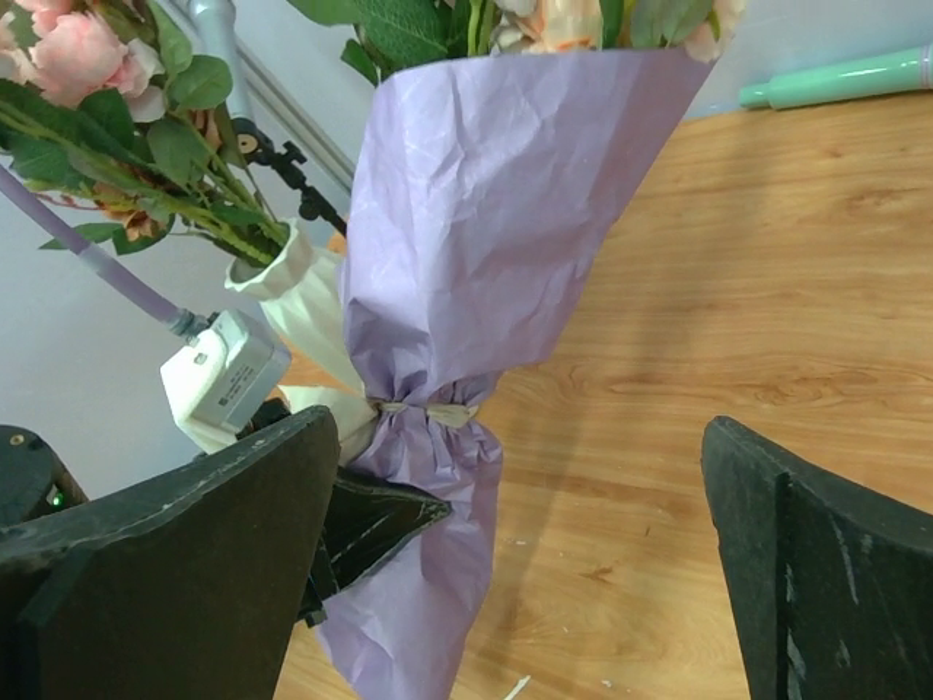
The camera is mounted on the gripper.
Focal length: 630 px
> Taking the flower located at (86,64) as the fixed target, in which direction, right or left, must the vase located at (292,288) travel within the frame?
Left.
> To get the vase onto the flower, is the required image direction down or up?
Up.
